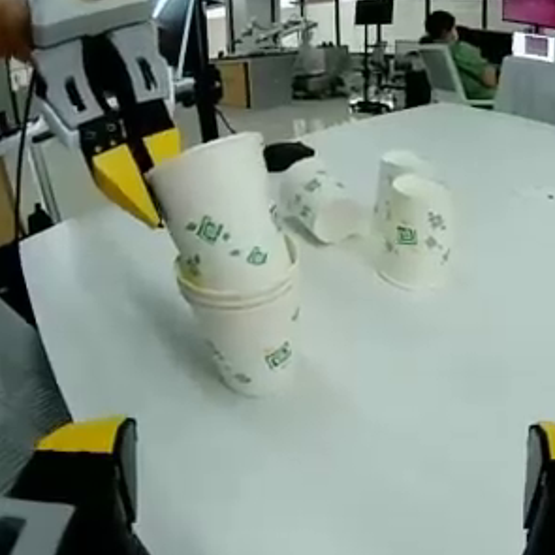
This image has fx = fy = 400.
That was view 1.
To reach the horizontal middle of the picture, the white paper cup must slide left.
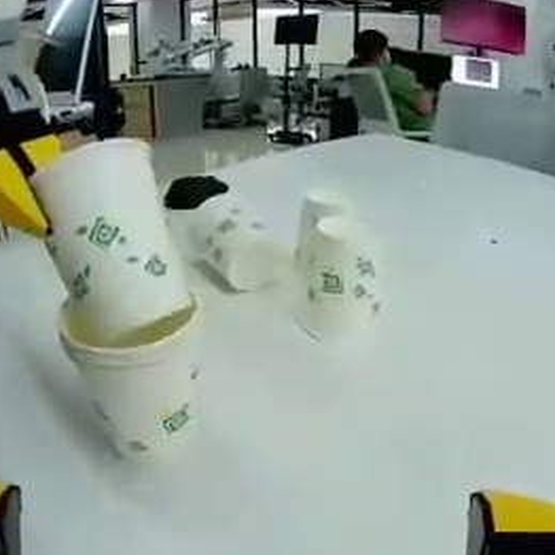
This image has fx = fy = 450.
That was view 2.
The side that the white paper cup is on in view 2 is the left.
